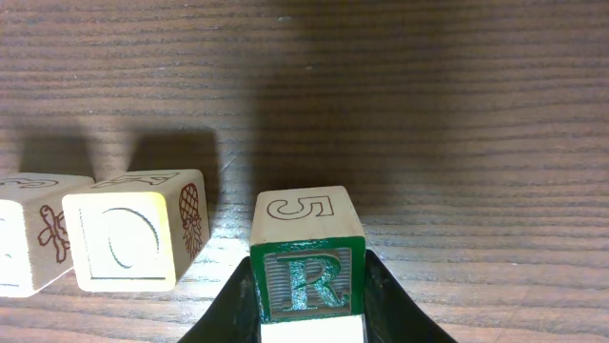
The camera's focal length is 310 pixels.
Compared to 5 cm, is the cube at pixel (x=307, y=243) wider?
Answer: no
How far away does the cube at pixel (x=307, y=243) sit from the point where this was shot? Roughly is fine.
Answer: 8 cm
